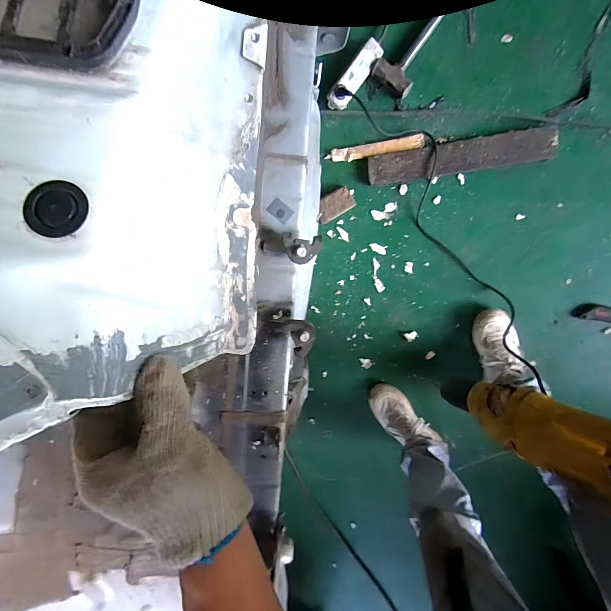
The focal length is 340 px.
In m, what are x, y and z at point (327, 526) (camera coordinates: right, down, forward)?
(0.075, 0.743, 1.134)

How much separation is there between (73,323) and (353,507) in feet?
3.837

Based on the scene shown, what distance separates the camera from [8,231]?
0.593 feet

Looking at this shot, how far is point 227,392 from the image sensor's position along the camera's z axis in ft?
1.738

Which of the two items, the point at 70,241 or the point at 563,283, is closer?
the point at 70,241

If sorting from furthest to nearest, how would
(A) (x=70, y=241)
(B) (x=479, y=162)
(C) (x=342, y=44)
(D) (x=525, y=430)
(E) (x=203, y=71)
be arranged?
1. (B) (x=479, y=162)
2. (C) (x=342, y=44)
3. (D) (x=525, y=430)
4. (E) (x=203, y=71)
5. (A) (x=70, y=241)

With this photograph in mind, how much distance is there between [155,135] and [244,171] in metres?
0.080

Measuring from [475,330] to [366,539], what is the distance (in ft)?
2.552

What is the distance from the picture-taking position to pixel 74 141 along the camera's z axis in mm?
194

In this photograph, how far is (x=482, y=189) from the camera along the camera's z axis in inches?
36.27

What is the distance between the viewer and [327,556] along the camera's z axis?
3.762 ft

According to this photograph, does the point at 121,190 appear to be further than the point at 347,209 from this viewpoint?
No

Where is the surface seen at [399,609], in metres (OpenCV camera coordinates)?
(0.309, 1.000, 1.113)

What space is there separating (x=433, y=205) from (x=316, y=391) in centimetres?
64.8

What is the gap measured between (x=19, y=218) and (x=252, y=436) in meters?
0.461

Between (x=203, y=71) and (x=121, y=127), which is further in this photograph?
(x=203, y=71)

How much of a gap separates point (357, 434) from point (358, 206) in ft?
2.306

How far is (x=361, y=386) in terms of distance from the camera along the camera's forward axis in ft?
3.400

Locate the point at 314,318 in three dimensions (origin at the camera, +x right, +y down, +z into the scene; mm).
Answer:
(28, 39, 1027)

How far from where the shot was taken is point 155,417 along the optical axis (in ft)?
0.657

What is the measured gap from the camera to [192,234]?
0.268 m

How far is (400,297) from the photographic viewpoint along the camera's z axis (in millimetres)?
980

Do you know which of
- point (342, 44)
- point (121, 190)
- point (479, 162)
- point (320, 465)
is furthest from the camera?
point (320, 465)
